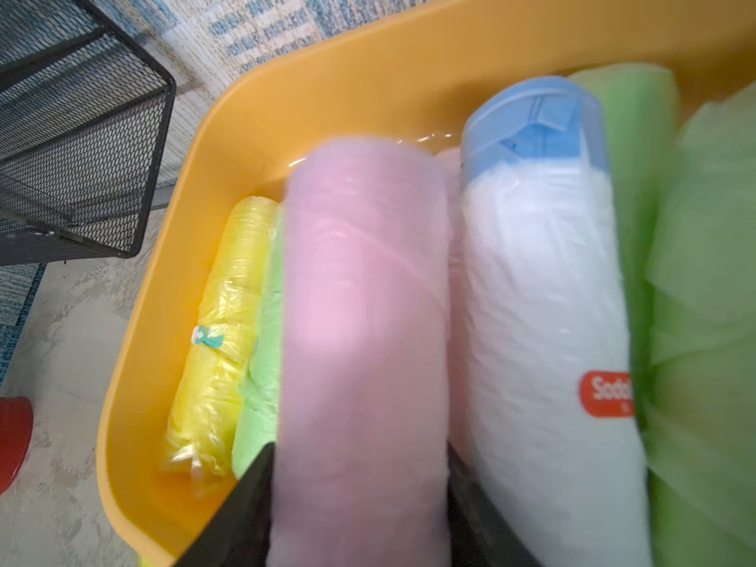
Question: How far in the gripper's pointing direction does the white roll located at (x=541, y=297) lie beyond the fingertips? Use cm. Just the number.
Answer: 1.1

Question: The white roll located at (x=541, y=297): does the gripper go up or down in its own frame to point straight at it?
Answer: up

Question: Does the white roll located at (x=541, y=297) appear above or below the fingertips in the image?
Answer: above

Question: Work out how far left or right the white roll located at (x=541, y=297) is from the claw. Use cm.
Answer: 4.8 right

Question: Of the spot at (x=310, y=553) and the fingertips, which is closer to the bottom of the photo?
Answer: the spot at (x=310, y=553)

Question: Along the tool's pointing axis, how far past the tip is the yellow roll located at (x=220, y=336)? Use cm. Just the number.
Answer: 8.8

